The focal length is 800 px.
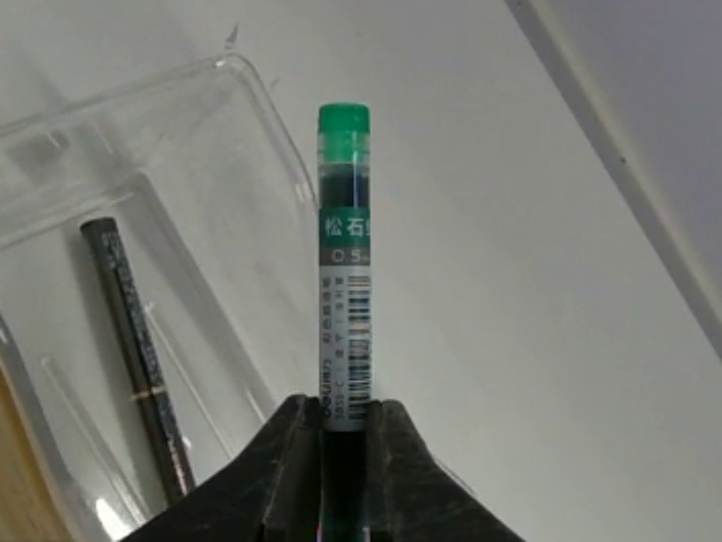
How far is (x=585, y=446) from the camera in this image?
308mm

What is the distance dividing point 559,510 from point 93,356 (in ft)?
0.586

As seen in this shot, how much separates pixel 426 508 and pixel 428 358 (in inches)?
7.35

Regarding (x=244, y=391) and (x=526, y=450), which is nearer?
(x=244, y=391)

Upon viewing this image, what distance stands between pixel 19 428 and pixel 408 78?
0.207 metres

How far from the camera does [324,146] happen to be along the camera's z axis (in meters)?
0.148

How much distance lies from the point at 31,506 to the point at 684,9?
30.5 centimetres

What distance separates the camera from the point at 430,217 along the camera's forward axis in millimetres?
292

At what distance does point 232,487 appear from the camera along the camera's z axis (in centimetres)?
9.8

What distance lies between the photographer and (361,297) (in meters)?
0.146

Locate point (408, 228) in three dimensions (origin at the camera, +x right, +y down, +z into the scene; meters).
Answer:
(0.017, -0.015, 0.285)

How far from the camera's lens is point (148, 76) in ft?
0.791

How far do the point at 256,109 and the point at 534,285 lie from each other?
0.129m

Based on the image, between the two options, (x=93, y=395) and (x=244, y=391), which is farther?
(x=244, y=391)

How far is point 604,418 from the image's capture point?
0.318 metres

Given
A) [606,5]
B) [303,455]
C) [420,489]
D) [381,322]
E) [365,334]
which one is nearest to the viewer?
[420,489]

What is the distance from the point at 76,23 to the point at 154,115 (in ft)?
0.107

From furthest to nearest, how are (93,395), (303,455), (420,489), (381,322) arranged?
(381,322)
(93,395)
(303,455)
(420,489)

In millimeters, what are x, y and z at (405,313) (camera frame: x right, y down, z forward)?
(16, 15, 274)

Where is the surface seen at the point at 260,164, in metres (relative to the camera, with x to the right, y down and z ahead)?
(-0.031, -0.033, 0.255)

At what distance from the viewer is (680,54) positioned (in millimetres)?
344

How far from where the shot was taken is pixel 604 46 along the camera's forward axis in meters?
0.362

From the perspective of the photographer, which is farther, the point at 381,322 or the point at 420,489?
the point at 381,322
